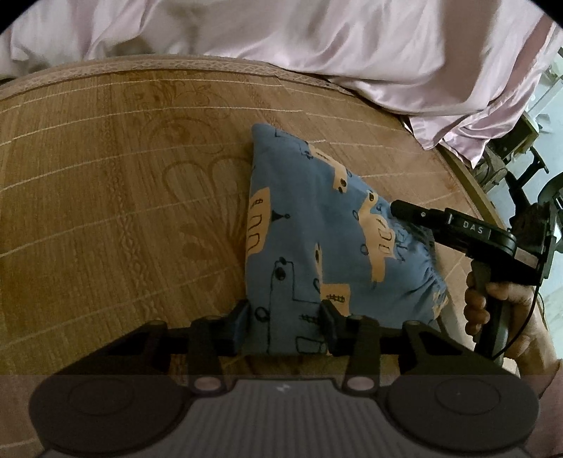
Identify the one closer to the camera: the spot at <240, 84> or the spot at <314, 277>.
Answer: The spot at <314, 277>.
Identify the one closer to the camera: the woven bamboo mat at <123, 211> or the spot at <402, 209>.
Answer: The woven bamboo mat at <123, 211>.
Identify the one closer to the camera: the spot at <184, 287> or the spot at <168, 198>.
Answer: The spot at <184, 287>.
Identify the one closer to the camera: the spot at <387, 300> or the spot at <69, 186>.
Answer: The spot at <69, 186>.
